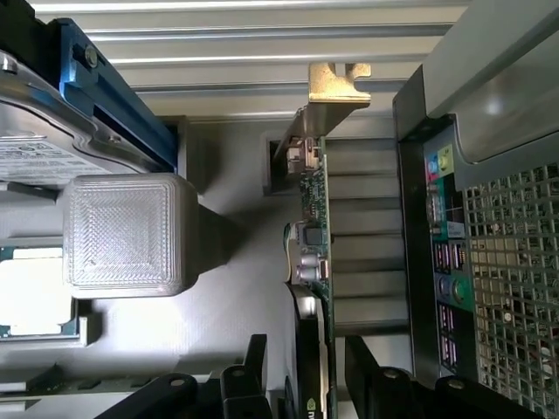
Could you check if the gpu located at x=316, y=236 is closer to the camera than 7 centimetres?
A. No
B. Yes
A

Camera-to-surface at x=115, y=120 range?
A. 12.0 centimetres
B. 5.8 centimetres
A

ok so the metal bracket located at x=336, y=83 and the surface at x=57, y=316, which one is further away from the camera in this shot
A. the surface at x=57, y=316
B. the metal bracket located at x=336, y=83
A

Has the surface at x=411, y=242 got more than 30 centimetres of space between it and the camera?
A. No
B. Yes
A

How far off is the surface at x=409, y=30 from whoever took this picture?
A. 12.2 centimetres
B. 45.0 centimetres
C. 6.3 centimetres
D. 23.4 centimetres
D

